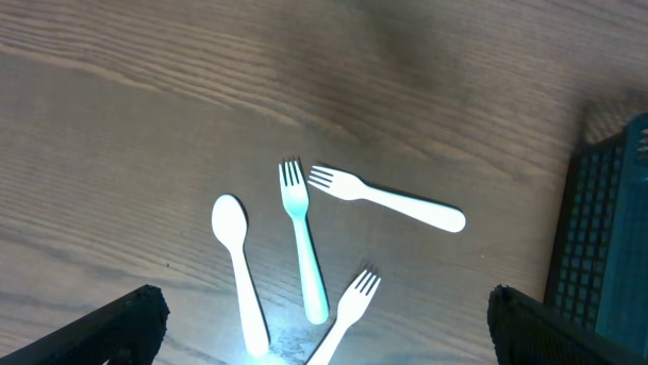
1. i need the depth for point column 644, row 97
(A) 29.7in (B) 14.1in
(B) 14.1in
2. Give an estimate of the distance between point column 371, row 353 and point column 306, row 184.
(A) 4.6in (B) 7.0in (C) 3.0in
(B) 7.0in
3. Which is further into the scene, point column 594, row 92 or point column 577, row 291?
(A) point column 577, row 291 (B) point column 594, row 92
(B) point column 594, row 92
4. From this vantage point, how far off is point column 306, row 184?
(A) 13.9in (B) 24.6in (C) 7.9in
(A) 13.9in
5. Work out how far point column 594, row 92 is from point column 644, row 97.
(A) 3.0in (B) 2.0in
(B) 2.0in
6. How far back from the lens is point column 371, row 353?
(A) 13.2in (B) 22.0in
(A) 13.2in
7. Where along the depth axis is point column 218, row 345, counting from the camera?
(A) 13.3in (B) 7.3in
(A) 13.3in
